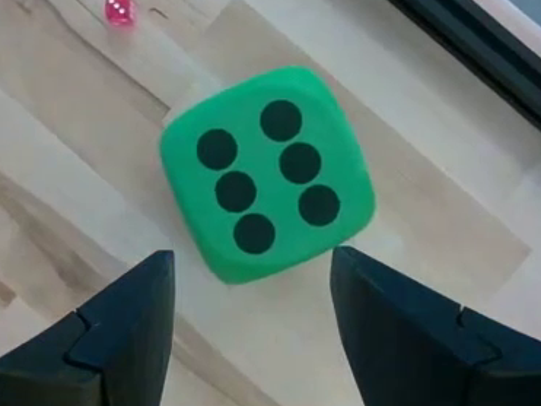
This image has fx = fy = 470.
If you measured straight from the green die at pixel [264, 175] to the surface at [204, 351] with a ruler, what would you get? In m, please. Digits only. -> 0.132
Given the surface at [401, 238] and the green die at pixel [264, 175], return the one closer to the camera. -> green die at pixel [264, 175]
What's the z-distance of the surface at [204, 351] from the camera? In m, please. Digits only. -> 0.278
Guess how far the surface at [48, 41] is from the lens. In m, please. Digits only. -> 0.266
